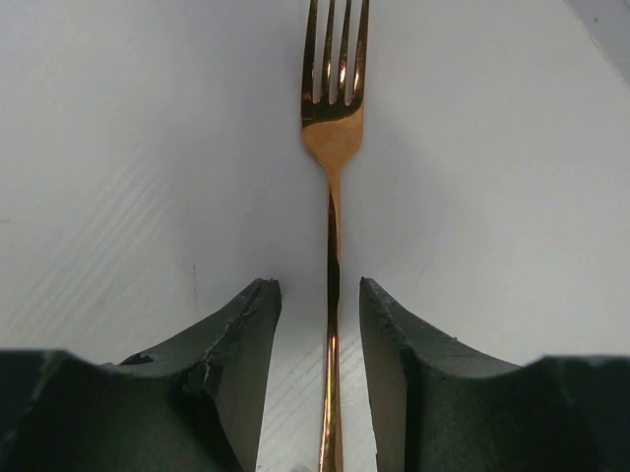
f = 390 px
How far apart are the fingertips and the gold utensil located at (331, 118) in millimeters? Roughly is fine. Reply in plain English.
Answer:
About 64 millimeters from the gold utensil located at (331, 118).
